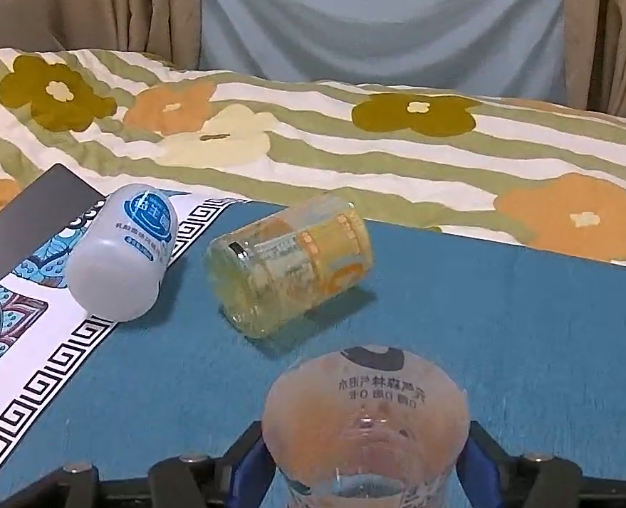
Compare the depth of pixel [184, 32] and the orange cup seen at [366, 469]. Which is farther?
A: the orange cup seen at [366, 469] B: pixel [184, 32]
B: pixel [184, 32]
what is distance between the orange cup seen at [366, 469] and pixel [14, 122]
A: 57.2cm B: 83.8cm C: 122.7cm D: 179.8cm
C: 122.7cm
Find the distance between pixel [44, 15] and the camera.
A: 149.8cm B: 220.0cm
A: 149.8cm
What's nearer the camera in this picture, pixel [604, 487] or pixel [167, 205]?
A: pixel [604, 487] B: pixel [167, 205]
A: pixel [604, 487]
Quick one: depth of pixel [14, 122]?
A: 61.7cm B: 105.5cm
B: 105.5cm
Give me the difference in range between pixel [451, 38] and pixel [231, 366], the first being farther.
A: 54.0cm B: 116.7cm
B: 116.7cm
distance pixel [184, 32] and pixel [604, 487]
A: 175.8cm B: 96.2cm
A: 175.8cm
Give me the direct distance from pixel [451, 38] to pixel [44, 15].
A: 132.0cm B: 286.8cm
A: 132.0cm
